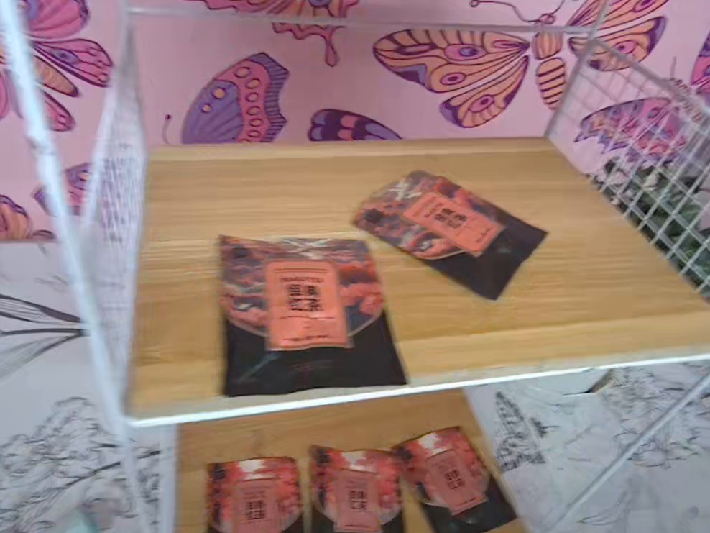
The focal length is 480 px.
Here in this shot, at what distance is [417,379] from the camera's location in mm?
206

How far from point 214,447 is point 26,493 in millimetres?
156

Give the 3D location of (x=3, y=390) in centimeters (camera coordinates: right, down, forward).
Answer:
(-33.5, 11.1, 42.3)

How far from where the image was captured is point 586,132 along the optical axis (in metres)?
0.676

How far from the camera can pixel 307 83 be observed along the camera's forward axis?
0.569 m

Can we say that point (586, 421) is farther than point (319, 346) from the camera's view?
Yes

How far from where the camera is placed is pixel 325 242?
255mm

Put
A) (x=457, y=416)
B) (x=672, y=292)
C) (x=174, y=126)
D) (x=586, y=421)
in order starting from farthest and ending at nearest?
(x=174, y=126)
(x=586, y=421)
(x=457, y=416)
(x=672, y=292)

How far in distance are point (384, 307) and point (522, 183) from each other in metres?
0.159

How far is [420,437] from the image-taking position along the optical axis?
17.81 inches

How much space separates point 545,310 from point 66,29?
1.625 feet

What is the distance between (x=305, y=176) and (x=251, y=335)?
12.6 cm

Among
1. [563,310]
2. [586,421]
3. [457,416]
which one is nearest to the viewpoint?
[563,310]

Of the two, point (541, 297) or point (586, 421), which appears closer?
point (541, 297)

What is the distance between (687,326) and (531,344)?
0.086 metres

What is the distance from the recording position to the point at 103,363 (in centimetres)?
16.1

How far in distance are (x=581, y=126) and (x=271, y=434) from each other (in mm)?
535

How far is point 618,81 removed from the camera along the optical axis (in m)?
0.646

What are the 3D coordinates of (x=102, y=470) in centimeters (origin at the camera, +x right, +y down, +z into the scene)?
(-22.0, 16.6, 38.9)

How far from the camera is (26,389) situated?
0.428 meters

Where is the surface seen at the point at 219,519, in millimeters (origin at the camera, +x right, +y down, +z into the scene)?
(-109, 189, 363)

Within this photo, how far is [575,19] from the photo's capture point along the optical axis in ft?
1.953

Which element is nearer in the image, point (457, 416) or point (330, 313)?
point (330, 313)
